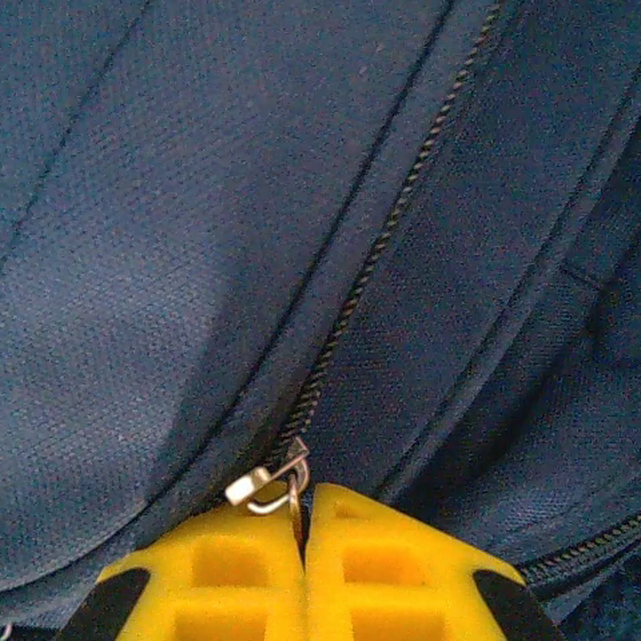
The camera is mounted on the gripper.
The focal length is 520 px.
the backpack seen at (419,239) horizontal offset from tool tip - right 2.1 cm
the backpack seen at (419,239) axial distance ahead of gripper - 3.0 cm
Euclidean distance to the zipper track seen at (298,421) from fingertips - 2.1 cm
